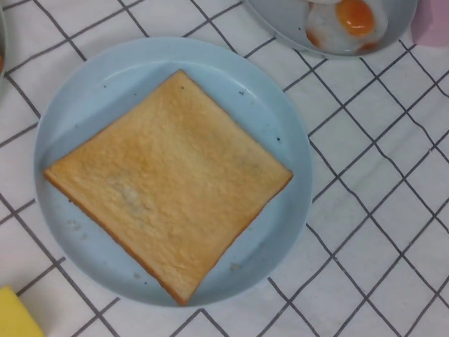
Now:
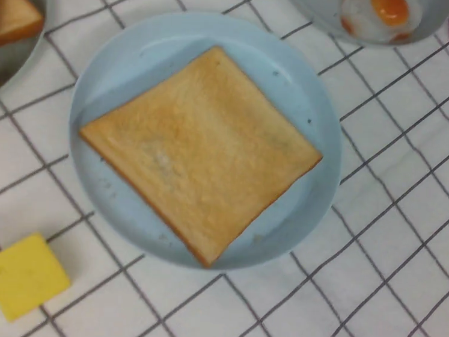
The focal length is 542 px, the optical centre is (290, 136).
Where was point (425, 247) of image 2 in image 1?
[403, 257]
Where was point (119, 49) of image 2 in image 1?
[79, 85]
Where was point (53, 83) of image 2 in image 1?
[16, 124]
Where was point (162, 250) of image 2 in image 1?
[137, 290]
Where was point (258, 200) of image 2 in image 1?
[231, 227]
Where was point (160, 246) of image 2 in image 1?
[134, 286]
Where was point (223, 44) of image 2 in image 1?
[186, 69]
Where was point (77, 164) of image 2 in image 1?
[44, 208]
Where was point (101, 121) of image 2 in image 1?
[66, 160]
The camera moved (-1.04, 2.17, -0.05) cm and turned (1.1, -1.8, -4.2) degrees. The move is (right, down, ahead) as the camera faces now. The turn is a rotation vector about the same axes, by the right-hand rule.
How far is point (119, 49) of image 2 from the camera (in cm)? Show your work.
Match in image 1: (79, 85)
Lens distortion: small
Without the rotation = (79, 85) rotated by (-1.1, 1.8, 4.2) degrees = (103, 82)
Parallax in y = 82 - 49 = 33 px
Pixels from centre = 82 - 136 = -54 px
Depth = (focal length * move down - pixels from centre * move ahead) / parallax = (542 * 2.17 - (-54) * (-0.05)) / 33 = (1176.14 - 2.7) / 33 = 1173.44 / 33 = 35.6 cm
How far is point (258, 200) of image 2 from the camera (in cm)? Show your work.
Match in image 1: (231, 227)
Lens distortion: small
Without the rotation = (231, 227) rotated by (-1.1, 1.8, 4.2) degrees = (241, 233)
Parallax in y = 233 - 200 = 33 px
Pixels from centre = 233 - 136 = 97 px
Depth = (focal length * move down - pixels from centre * move ahead) / parallax = (542 * 2.17 - 97 * (-0.05)) / 33 = (1176.14 - (-4.85)) / 33 = 1180.99 / 33 = 35.8 cm
